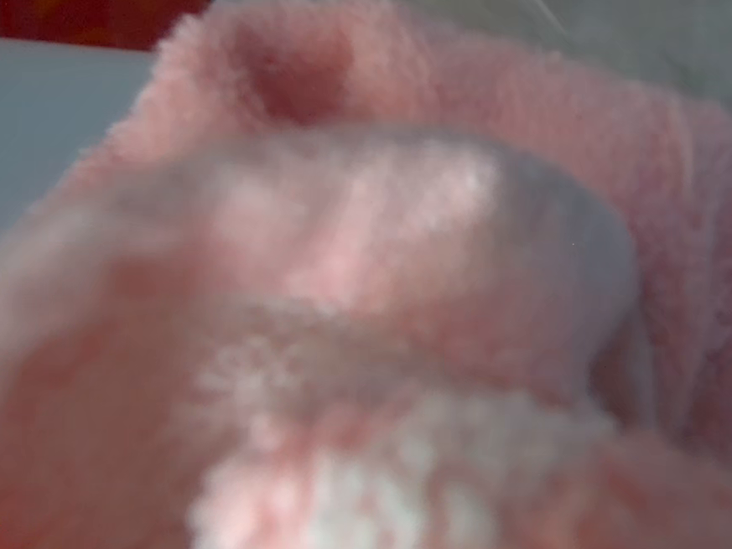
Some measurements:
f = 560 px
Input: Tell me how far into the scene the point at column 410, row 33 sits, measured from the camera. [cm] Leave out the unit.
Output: 7.9
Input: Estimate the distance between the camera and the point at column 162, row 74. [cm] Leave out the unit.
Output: 8.3
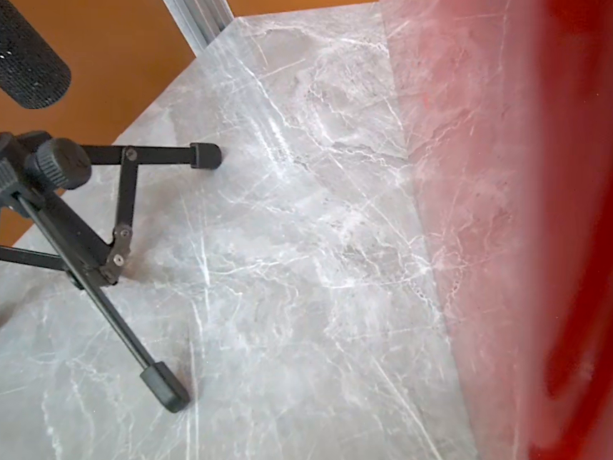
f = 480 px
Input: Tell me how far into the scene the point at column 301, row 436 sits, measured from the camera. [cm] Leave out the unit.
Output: 18.6
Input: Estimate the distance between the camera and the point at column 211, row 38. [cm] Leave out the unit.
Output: 53.4
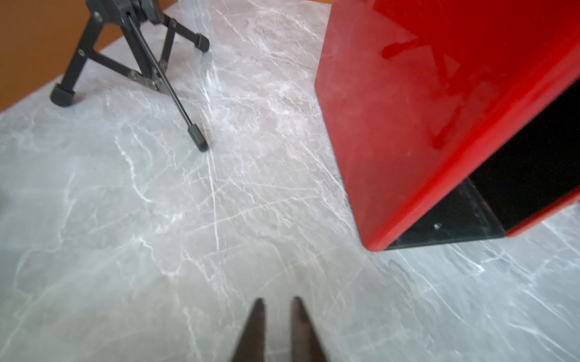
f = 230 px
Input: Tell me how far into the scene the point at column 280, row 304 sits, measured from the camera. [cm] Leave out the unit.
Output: 13.6
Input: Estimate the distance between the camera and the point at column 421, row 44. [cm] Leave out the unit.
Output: 9.6
